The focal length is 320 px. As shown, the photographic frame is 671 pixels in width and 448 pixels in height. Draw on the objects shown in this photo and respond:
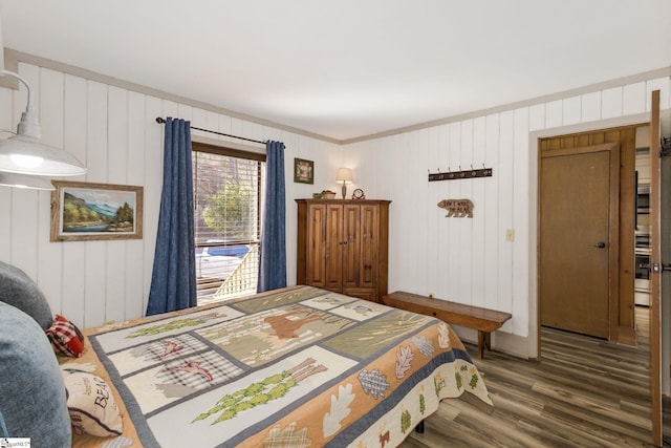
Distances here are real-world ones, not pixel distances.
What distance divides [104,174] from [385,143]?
3180 millimetres

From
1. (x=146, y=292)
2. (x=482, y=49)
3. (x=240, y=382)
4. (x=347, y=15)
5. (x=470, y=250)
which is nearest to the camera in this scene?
(x=240, y=382)

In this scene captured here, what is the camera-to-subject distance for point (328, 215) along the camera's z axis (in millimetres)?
4086

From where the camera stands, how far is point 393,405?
1642 mm

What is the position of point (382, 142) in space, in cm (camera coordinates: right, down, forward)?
(64, -112, 441)

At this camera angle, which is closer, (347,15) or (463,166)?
(347,15)

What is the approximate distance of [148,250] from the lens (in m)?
3.00

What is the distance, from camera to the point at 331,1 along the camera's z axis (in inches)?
69.2

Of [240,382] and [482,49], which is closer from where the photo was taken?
[240,382]

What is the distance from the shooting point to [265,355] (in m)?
1.74

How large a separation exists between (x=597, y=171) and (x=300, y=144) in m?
3.61

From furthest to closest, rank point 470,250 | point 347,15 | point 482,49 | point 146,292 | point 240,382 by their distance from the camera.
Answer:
1. point 470,250
2. point 146,292
3. point 482,49
4. point 347,15
5. point 240,382

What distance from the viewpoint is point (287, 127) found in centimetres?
411

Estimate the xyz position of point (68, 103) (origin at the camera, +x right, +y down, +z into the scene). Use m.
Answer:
(-2.10, -0.95, 2.53)

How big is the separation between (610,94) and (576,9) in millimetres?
1399

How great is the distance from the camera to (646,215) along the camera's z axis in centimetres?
486

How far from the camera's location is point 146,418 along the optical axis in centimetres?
120

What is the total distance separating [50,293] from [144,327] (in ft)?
3.32

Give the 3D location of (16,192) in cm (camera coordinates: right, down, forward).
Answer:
(-233, -23, 235)

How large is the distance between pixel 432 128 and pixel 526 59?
153 centimetres

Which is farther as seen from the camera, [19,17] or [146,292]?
[146,292]

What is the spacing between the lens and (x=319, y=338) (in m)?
1.98

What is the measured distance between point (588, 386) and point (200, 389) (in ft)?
10.1
